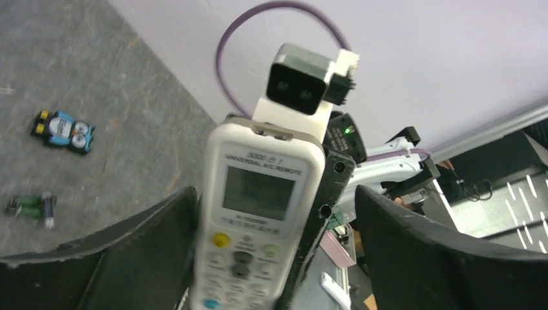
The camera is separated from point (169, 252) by 0.108 m.
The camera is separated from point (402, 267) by 0.089 m.
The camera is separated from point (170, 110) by 0.627 m.
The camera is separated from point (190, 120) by 0.670 m.
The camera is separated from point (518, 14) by 0.572 m.
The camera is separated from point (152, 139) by 0.544 m.
